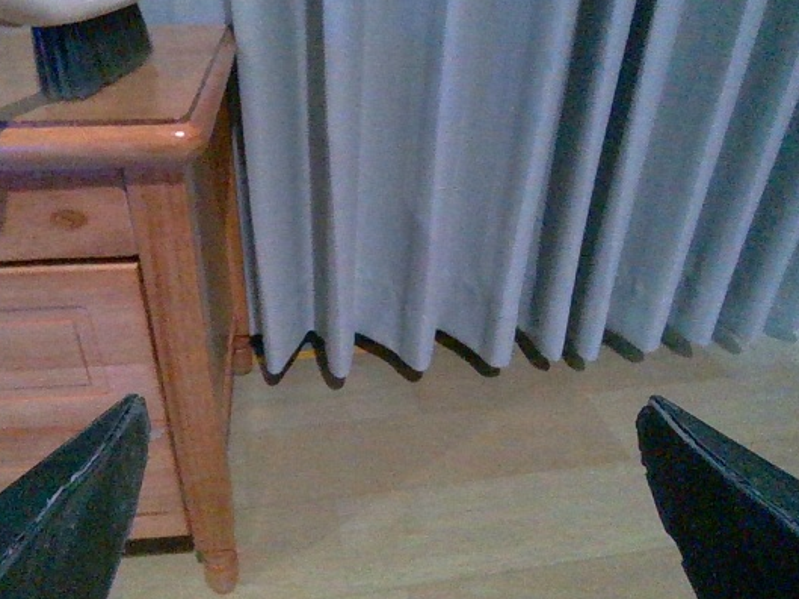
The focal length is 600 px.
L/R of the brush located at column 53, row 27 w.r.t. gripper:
left
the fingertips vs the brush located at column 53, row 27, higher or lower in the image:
lower
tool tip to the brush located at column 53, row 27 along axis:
38 centimetres
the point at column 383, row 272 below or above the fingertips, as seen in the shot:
above
